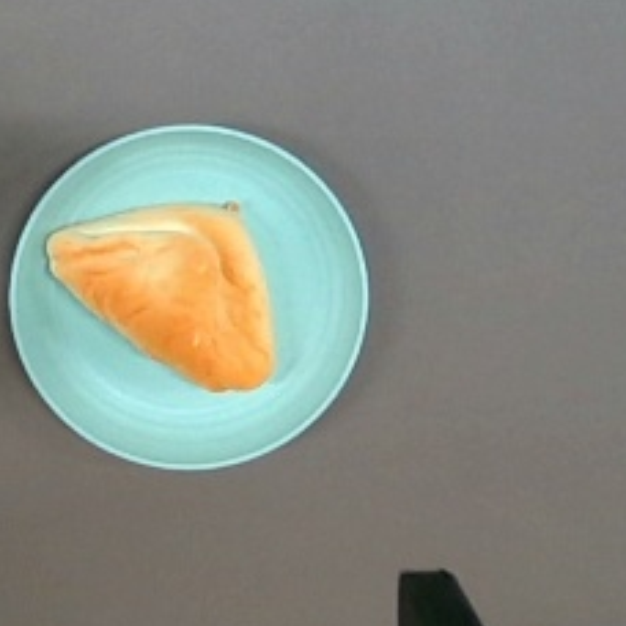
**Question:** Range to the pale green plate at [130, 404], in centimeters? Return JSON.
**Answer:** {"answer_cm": 61.3}

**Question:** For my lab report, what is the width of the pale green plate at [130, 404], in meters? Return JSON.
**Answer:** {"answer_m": 0.199}

